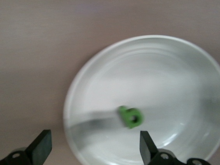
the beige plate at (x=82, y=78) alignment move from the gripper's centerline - left: 17mm, up: 58mm
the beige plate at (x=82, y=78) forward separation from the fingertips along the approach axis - 21mm
